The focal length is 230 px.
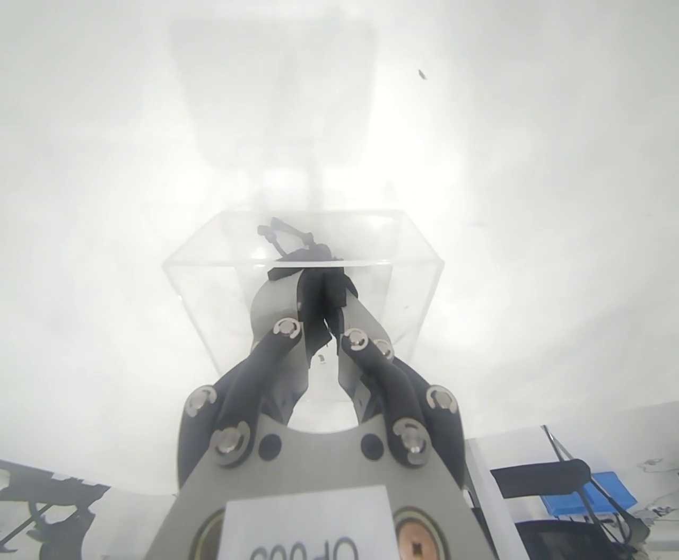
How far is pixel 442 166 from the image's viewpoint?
10.2 centimetres

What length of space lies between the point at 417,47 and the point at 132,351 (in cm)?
24.1

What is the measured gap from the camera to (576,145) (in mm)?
97

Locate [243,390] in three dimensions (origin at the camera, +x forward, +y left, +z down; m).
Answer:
(0.074, 0.026, 0.035)

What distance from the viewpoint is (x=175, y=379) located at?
0.20m

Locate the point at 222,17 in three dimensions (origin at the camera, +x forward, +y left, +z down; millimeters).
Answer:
(77, 34, -85)

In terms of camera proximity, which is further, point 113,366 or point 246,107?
point 113,366

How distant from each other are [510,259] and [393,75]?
10.7cm

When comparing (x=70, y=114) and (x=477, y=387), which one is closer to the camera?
(x=70, y=114)

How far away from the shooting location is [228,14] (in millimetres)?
77

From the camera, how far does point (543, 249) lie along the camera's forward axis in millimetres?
125

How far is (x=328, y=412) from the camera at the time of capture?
0.23m

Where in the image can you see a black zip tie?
(292, 230)

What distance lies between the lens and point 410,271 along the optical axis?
5.26 inches

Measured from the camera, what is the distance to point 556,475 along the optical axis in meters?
1.03

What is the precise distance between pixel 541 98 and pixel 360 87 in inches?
2.66

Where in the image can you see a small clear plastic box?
(223, 298)

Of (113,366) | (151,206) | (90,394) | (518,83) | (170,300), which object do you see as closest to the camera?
(518,83)

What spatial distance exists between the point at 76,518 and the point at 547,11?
2.88m
